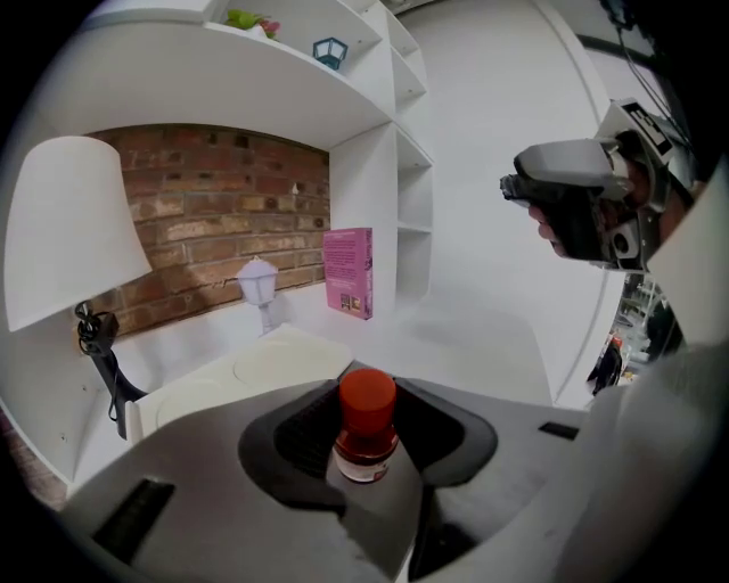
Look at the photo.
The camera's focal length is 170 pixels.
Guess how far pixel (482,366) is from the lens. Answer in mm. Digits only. 290
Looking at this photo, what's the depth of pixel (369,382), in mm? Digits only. 101
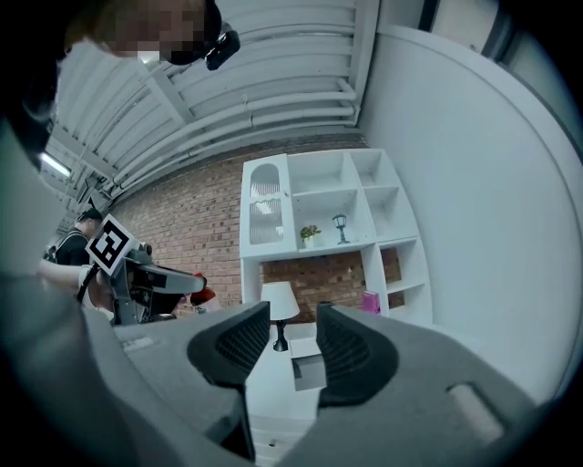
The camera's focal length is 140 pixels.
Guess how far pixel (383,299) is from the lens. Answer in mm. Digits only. 581
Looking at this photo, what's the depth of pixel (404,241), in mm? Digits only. 632
